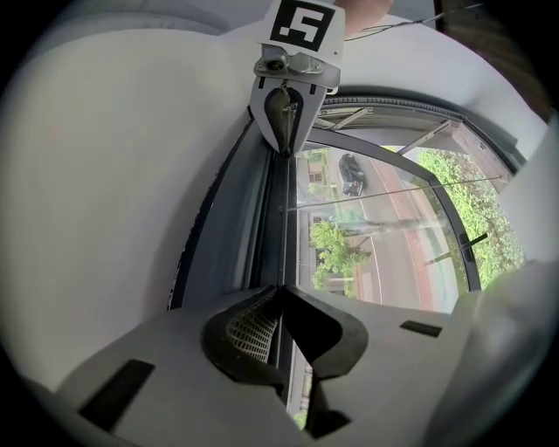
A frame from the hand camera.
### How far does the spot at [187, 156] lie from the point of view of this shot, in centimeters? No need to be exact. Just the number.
15

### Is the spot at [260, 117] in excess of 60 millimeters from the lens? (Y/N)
Y

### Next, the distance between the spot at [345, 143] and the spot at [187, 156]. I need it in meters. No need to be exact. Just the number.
0.50

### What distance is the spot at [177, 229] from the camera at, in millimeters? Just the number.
133

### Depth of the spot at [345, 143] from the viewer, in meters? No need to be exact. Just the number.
0.41

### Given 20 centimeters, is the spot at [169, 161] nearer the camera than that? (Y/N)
Y

